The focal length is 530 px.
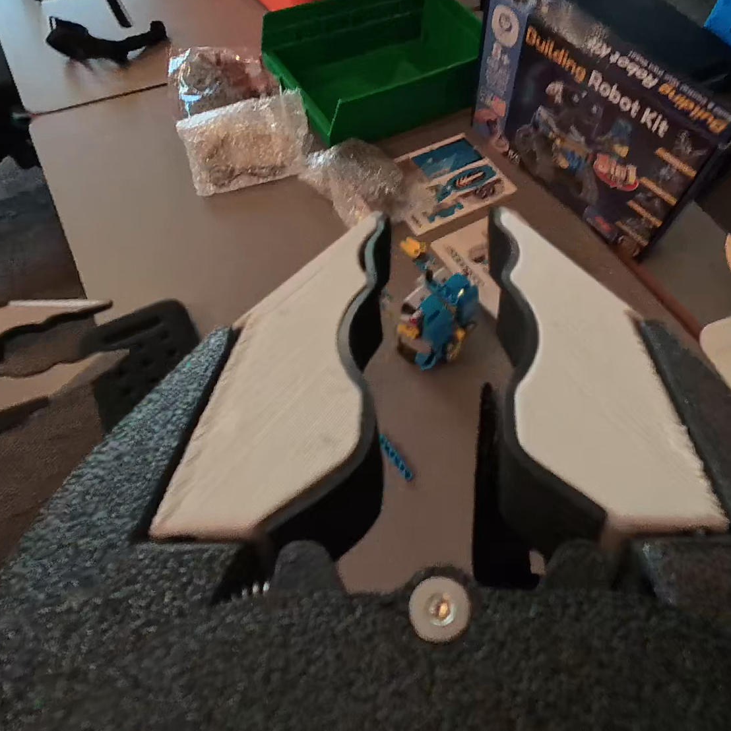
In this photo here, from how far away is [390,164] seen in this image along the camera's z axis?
25.71 inches

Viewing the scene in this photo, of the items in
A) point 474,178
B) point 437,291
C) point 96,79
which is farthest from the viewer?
point 96,79

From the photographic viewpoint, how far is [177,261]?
63.8cm

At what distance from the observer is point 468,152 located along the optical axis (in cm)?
72.0

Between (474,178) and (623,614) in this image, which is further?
(474,178)

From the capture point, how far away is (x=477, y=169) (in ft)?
2.312

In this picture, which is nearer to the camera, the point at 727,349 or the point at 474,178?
the point at 727,349

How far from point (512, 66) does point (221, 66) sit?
43.8 centimetres

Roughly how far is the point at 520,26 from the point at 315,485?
636 millimetres

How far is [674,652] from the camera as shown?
0.164 feet

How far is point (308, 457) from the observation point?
0.076m

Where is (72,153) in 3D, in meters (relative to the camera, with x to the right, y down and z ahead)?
(-0.367, -0.278, 0.706)

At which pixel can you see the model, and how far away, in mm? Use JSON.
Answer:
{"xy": [437, 322], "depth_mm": 480}

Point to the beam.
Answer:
(396, 456)

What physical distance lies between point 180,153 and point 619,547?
0.763m

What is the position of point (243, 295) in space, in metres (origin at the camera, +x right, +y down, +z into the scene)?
(-0.131, -0.085, 0.620)

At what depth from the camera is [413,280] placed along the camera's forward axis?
62.8 centimetres

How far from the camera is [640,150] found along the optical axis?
1.667ft

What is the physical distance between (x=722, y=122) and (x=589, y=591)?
55.7cm
